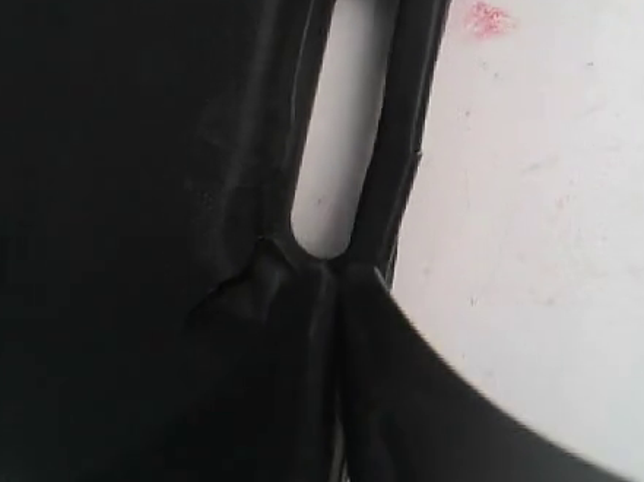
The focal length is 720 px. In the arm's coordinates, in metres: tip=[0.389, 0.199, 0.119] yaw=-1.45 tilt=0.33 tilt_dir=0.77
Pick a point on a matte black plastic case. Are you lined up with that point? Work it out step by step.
Matte black plastic case: at (101, 327)
Where the gripper would land: (391, 242)
Offset right in the picture: about -0.085 m
Offset up in the picture: about -0.029 m
Picture right, in the arm's axes = (cos(yaw), sin(yaw)) = (cos(-1.45), sin(-1.45)) = (0.121, -0.993)
Picture up, in the arm's axes = (-sin(yaw), cos(yaw)) = (0.993, 0.121)
Move = offset right * picture right + offset up * picture up = -0.085 * (0.121, -0.993) + (-0.029) * (0.993, 0.121) = (-0.039, 0.081) m
New position = tip + move = (0.389, 0.199) + (-0.039, 0.081) = (0.350, 0.280) m
Distance to move = sqrt((-0.039)^2 + 0.081^2) = 0.090 m
Lined up (within 0.02 m)? 0.090 >= 0.02, so no
